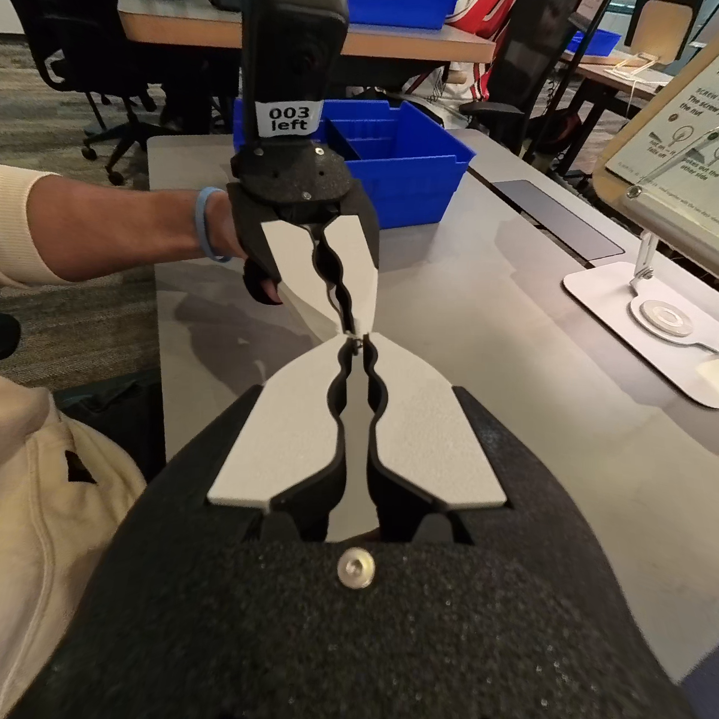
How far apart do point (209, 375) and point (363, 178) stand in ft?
0.96

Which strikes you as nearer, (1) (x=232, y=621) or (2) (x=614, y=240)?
(1) (x=232, y=621)

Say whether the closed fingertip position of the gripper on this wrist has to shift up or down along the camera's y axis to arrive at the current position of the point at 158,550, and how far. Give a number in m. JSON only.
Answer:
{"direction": "down", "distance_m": 0.044}

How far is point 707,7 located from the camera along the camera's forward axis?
6.615 feet

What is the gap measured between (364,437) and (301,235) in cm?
17.1

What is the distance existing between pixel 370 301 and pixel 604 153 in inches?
14.84

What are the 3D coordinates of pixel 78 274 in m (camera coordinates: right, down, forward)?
(-0.277, -0.084, 0.297)

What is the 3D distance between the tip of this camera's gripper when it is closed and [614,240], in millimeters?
613

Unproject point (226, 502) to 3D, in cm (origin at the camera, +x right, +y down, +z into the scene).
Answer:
(-2.8, 3.0, 6.3)

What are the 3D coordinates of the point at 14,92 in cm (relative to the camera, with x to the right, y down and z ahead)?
(-266.5, -206.1, 233.0)

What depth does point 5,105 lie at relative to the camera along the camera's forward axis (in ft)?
7.18

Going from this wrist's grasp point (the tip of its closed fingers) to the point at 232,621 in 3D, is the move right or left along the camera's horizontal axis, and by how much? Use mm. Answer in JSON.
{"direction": "left", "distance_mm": 18}

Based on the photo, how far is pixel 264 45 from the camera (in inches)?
5.32

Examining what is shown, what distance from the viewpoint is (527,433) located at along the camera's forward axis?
28.5 cm

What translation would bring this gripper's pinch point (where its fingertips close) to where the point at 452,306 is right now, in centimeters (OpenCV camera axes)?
(11.8, -5.7, 23.5)

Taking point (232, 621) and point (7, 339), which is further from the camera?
point (7, 339)

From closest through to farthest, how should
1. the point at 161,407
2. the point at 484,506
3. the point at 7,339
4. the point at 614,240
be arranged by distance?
the point at 484,506 → the point at 7,339 → the point at 161,407 → the point at 614,240

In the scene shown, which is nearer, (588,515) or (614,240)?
(588,515)

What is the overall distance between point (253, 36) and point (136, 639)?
0.664ft

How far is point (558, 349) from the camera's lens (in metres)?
0.35

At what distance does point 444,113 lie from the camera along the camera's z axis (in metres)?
1.12

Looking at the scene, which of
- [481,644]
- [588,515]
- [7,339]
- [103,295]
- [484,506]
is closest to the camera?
[481,644]

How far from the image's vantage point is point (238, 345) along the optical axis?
1.007ft

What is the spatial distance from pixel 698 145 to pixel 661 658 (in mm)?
431

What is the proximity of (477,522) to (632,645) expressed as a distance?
0.082ft

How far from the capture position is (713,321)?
16.17 inches

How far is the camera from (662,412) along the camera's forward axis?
12.50 inches
